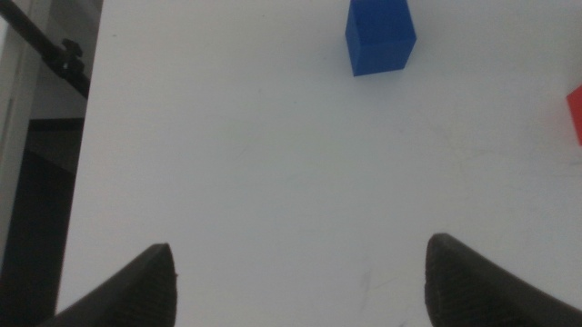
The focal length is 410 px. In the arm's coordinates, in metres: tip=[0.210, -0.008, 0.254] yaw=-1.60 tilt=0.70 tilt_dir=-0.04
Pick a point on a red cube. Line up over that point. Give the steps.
Red cube: at (575, 113)
Going straight down, the gripper lands at: (298, 294)
Error right in the image ≈ 0.257 m
Error up in the image ≈ 0.153 m
Image right, in the arm's axes = (cos(yaw), sin(yaw)) = (cos(-1.60), sin(-1.60)) = (-0.029, -1.000)
Image up, in the arm's axes = (-sin(yaw), cos(yaw)) = (1.000, -0.029)
Move = error right × image right + error up × image up = 0.257 × (-0.029, -1.000) + 0.153 × (1.000, -0.029) = (0.146, -0.261) m
Target = tip + move = (0.210, -0.008) + (0.146, -0.261) = (0.356, -0.269) m
Length of the move = √(0.146² + (-0.261)²) = 0.299 m
Lined up already (within 0.02 m)? 0.299 ≥ 0.02, so no
